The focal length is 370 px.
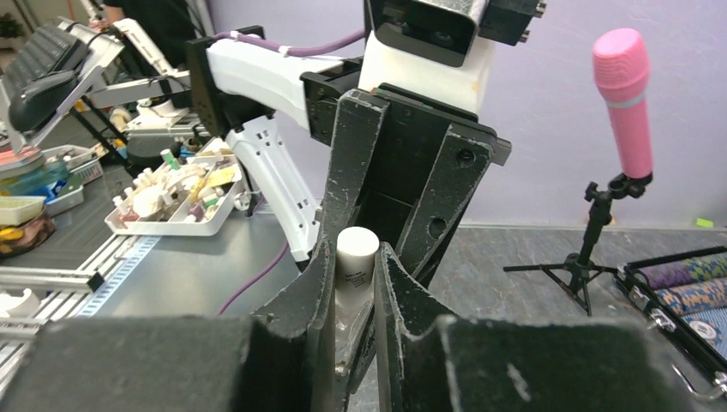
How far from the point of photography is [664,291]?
525 millimetres

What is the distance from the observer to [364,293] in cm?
14.6

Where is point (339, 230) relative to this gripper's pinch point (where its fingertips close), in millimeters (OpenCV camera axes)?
(-9, -6, 20)

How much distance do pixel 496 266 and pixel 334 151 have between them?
0.559 m

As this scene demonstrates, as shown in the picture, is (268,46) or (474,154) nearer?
(474,154)

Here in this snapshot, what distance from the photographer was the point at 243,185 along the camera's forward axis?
0.864 metres

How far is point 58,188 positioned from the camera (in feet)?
7.960

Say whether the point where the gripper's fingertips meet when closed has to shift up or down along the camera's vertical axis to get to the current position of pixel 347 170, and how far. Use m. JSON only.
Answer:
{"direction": "up", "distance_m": 0.033}

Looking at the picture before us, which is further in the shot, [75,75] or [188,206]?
[188,206]

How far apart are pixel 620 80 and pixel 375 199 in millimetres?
304

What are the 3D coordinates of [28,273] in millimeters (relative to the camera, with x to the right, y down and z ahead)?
(-642, 127, 709)

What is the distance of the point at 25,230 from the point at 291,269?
2.352 metres

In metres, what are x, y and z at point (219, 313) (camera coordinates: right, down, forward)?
(-0.237, 0.178, 0.617)

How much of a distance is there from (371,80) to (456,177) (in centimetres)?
6.3

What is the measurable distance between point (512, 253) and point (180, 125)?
3.696ft

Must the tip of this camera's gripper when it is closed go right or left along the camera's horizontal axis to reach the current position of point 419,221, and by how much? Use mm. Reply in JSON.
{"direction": "right", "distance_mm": 27}

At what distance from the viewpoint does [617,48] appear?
1.092 feet

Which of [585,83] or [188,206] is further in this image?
[188,206]

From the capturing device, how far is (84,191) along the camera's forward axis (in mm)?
2589

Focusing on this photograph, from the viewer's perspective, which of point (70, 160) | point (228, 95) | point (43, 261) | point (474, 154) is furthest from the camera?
point (70, 160)

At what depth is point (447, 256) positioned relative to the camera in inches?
26.87

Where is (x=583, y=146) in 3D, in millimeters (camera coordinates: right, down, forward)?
(417, -114, 692)

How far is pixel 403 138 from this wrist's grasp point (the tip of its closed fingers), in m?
0.058

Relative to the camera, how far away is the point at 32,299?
0.664m

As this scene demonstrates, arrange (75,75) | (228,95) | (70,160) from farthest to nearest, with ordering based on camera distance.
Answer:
(70,160) > (75,75) > (228,95)

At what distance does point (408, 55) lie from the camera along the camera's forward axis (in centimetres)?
16.8

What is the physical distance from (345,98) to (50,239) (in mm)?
2745
